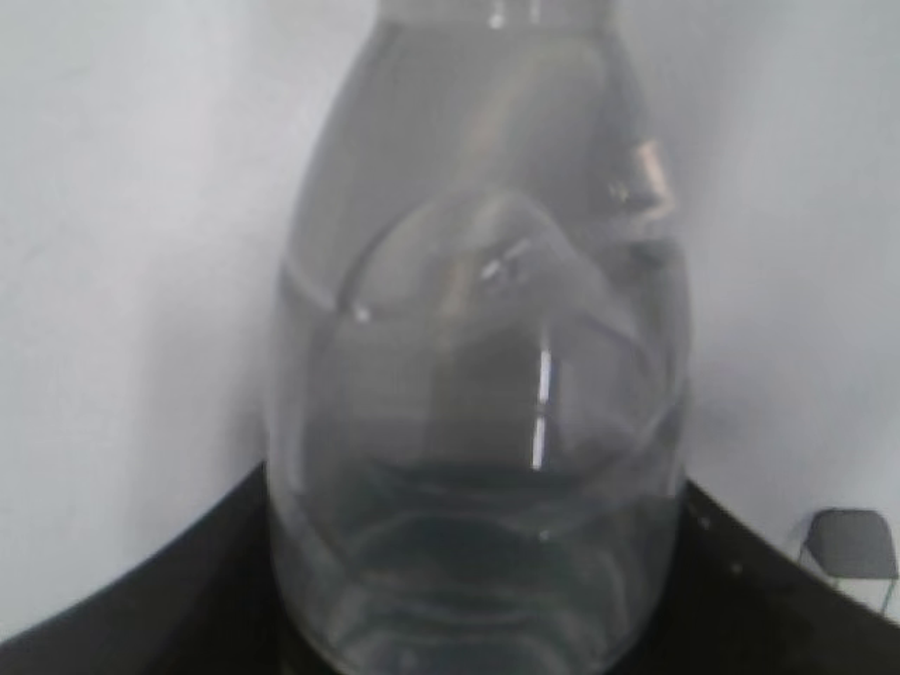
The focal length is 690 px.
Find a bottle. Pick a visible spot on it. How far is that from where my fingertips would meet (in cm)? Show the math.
Where the fingertips would meet: pixel (465, 517), depth ≈ 12.0 cm
Bottle: pixel (478, 352), depth ≈ 12.9 cm
Ahead = object depth - fingertip depth = 12.9 - 12.0 = 0.9 cm
Right of the fingertips ≈ 0.3 cm
Down from the fingertips ≈ -2.8 cm
Total distance = √(ahead² + right² + down²) = √(0.9² + 0.3² + (-2.8)²) = 3.0 cm
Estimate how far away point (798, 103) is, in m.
0.112
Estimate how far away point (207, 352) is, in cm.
12.7
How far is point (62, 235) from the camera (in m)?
0.118
